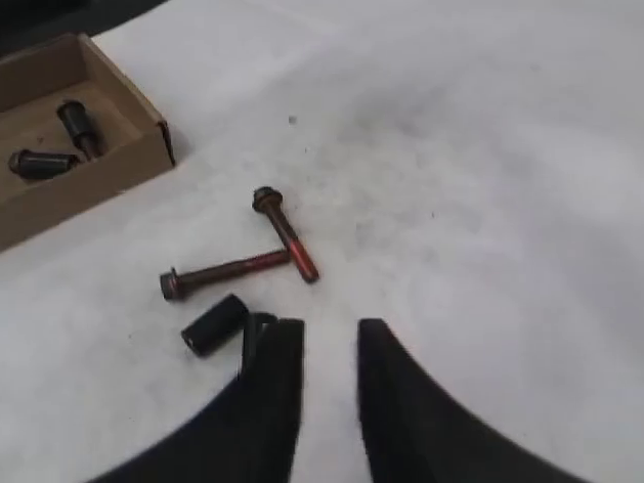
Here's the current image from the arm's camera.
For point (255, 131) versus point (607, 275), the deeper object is point (255, 131).
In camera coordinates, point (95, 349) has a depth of 0.271 meters.
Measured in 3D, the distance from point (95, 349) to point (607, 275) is 0.286 meters.
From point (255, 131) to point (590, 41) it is 0.316 meters.
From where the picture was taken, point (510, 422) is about 0.242 meters away.
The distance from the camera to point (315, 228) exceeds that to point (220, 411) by 0.242 meters.
